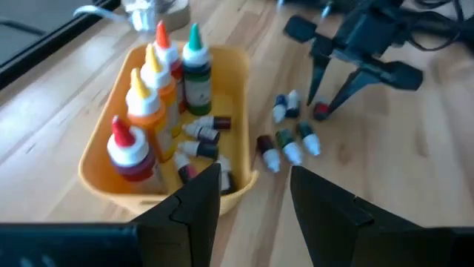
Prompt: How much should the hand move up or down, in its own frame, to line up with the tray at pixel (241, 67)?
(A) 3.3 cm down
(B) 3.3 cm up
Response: B

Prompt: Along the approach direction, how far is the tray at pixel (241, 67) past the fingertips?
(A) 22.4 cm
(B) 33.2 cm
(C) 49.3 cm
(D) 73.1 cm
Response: A

